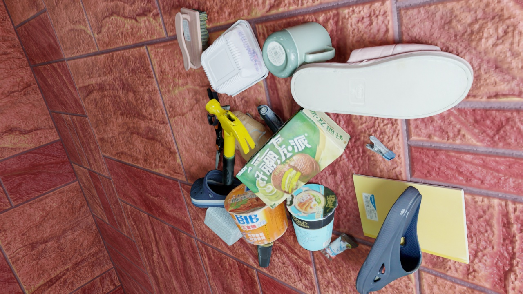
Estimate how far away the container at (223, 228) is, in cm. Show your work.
Opposite edges: (207, 208), (238, 239)
Real span across the line of sight ≈ 13.2 cm
Span in the image = √((238 - 207)² + (239 - 208)²) = 44 px
Focal length ≈ 370 px
Distance from the camera = focal length × real span / span in the image = 370 × 13.2 / 44 = 111.0 cm
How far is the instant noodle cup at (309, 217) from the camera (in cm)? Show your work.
Opposite edges: (312, 183), (312, 251)
Real span across the line of sight ≈ 15.0 cm
Span in the image = 251 - 183 = 68 px
Distance from the camera = focal length × real span / span in the image = 370 × 15.0 / 68 = 81.6 cm
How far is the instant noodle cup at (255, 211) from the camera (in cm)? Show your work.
Opposite edges: (240, 184), (275, 240)
Real span across the line of sight ≈ 16.5 cm
Span in the image = √((275 - 240)² + (240 - 184)²) = 66 px
Distance from the camera = focal length × real span / span in the image = 370 × 16.5 / 66 = 92.5 cm
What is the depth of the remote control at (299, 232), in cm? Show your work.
Opposite edges: (290, 214), (310, 250)
Real span across the line of sight ≈ 10.0 cm
Span in the image = √((310 - 290)² + (250 - 214)²) = 41 px
Distance from the camera = focal length × real span / span in the image = 370 × 10.0 / 41 = 90.2 cm
